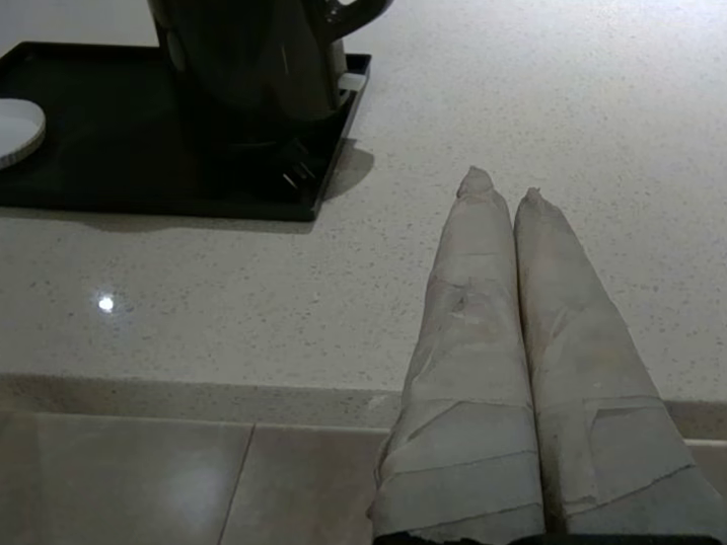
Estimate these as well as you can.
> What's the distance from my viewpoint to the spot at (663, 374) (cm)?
~34.0cm
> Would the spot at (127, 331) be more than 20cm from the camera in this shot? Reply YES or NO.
YES
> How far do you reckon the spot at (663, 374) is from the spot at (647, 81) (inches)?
~13.4in
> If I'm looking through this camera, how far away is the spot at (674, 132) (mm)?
~505mm
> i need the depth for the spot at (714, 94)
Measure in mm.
~542mm
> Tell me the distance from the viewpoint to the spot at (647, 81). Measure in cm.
~56.6cm
